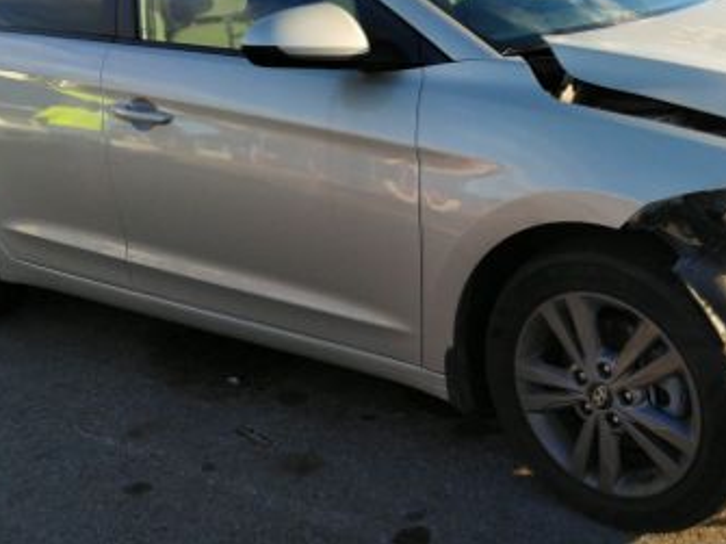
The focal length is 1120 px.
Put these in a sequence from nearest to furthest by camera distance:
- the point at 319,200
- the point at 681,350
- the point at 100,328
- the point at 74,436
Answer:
the point at 681,350 → the point at 319,200 → the point at 74,436 → the point at 100,328

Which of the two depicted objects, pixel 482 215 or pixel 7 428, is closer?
pixel 482 215

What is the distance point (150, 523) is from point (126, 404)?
0.87m

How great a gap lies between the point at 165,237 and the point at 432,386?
1104mm

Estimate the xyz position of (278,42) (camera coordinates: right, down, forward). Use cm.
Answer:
(-23, -62, 305)

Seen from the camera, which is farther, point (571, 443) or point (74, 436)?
point (74, 436)

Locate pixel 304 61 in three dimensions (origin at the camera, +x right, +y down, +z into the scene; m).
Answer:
(-0.16, -0.58, 3.11)

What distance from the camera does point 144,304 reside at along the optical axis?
159 inches

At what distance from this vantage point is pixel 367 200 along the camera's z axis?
3143 millimetres

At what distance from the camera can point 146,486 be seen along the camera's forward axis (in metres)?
3.45

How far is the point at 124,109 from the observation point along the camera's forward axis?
148 inches

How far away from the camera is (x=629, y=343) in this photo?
2.78 m

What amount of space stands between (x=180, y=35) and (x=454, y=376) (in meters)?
1.47

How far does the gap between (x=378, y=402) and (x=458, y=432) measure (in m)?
0.37

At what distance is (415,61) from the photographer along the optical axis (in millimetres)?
3066

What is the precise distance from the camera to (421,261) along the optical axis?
10.1 feet

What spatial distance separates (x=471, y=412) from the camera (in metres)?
3.22

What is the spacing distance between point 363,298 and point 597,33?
39.9 inches

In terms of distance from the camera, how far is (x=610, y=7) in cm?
344

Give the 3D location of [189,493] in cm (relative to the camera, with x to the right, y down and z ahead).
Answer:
(-50, 65, 338)

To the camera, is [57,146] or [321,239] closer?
[321,239]

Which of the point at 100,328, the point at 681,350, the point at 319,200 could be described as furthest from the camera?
the point at 100,328

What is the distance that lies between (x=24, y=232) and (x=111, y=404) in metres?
0.79
